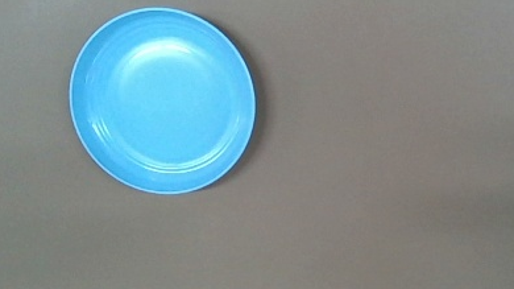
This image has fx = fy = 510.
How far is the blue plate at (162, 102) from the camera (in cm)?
54.8
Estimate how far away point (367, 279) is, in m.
0.60
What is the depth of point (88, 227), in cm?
59.5
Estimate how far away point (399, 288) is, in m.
0.60
